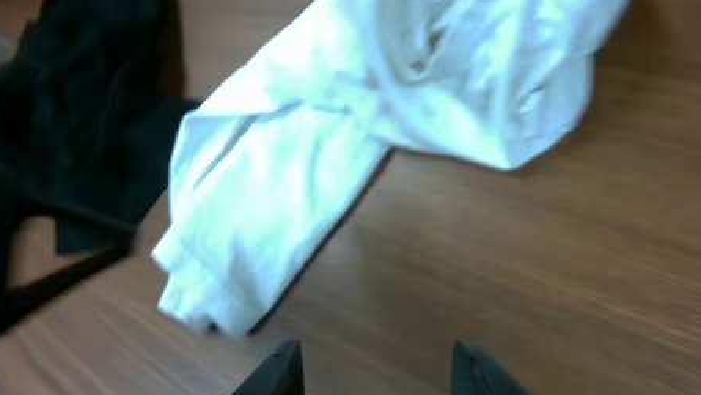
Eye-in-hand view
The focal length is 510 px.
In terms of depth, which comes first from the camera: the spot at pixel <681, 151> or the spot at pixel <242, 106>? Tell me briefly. The spot at pixel <681, 151>.
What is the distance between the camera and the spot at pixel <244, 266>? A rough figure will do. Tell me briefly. Its depth is about 16 in.
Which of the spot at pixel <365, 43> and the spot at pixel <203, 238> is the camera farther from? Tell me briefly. That would be the spot at pixel <203, 238>.
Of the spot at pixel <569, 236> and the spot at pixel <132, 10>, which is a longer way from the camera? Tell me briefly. My answer is the spot at pixel <132, 10>.
